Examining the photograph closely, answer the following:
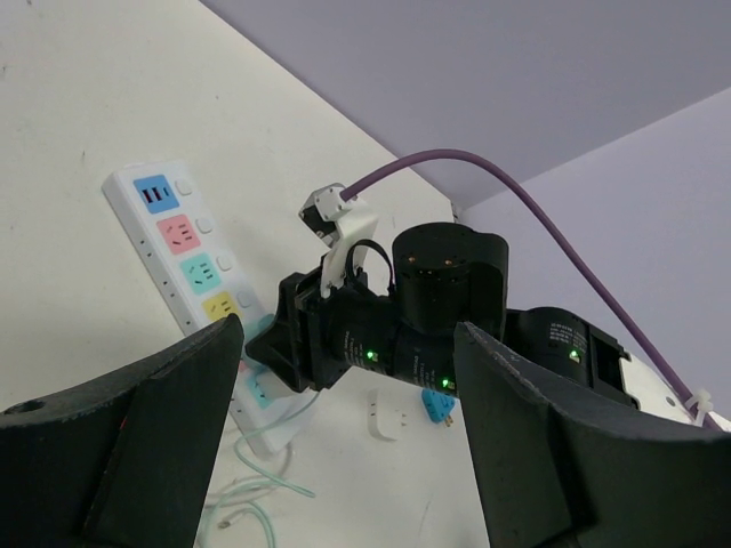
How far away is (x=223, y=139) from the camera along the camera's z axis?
1.763 feet

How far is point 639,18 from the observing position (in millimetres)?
646

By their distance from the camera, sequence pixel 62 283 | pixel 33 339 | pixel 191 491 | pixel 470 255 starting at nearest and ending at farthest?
1. pixel 191 491
2. pixel 470 255
3. pixel 33 339
4. pixel 62 283

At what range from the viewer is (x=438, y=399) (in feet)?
2.273

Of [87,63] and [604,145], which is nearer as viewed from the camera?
[87,63]

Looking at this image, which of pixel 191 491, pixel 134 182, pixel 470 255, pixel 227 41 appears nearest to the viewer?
pixel 191 491

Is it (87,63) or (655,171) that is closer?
(87,63)

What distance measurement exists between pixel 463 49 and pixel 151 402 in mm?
722

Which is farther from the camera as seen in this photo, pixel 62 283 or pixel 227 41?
pixel 227 41

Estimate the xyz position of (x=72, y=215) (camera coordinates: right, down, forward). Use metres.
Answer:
(-0.247, -0.052, 0.375)

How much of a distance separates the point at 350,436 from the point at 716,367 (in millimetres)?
588

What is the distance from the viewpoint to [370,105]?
76.5cm

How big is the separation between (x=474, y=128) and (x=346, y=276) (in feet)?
1.975

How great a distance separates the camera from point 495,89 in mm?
749

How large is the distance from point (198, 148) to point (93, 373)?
27.1cm

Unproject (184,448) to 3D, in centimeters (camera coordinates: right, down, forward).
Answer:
(-4.2, 4.0, 10.5)

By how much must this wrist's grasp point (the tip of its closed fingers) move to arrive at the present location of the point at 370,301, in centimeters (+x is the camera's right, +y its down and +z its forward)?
(1.1, 0.1, 18.7)

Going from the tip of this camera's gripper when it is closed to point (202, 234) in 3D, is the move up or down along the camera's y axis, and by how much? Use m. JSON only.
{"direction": "up", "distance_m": 0.059}

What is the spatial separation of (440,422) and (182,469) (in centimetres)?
65.0

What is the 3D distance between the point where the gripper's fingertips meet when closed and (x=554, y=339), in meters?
0.188

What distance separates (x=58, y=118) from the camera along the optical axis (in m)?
0.392

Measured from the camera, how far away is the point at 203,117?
52.4 cm

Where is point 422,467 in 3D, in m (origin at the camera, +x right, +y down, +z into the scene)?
(0.083, 0.272, 0.635)

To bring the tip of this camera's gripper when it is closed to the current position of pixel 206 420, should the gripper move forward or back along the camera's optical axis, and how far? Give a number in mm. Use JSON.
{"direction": "back", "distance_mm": 31}

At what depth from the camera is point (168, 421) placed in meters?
0.096

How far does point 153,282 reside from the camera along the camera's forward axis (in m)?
0.413
